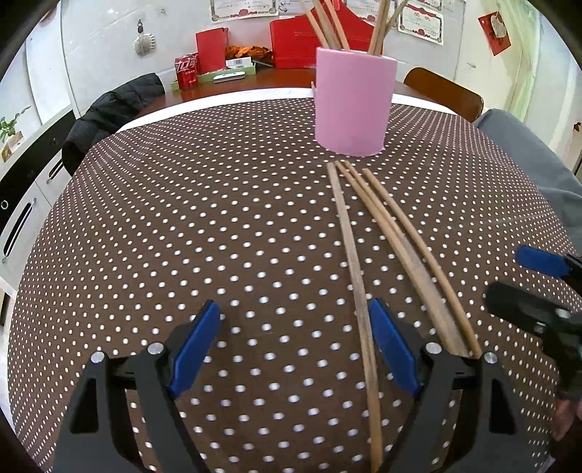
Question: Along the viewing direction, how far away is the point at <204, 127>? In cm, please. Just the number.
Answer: 27.4

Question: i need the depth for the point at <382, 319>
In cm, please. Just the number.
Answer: 9.6

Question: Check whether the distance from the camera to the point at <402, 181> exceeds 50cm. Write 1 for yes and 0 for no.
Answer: 0

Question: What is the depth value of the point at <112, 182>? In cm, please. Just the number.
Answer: 21.0

